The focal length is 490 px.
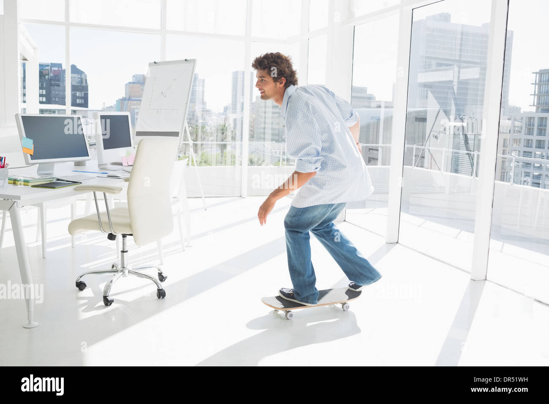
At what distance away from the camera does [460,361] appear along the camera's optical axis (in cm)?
246

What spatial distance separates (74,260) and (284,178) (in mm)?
4288

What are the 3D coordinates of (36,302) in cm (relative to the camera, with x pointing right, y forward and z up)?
(-151, 309, -64)

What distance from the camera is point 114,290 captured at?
3.38 m

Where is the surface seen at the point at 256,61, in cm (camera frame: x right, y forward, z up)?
(-10, 286, 82)

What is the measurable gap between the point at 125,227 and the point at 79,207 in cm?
377

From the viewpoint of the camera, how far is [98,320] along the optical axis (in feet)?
9.40

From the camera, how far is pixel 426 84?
4496 millimetres

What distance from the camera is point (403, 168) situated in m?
4.88

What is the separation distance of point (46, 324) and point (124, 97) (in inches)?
188

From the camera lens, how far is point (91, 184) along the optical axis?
299 centimetres

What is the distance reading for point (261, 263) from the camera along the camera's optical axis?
4.12m

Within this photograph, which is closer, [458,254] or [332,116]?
[332,116]

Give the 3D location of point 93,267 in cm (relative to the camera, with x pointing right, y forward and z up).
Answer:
(-144, 389, -52)

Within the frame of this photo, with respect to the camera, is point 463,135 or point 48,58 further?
point 48,58

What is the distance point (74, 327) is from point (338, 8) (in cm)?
458

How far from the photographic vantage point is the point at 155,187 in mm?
3201

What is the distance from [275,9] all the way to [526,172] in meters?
5.14

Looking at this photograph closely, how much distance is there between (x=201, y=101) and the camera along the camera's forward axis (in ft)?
24.1

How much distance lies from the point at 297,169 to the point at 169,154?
3.43 feet
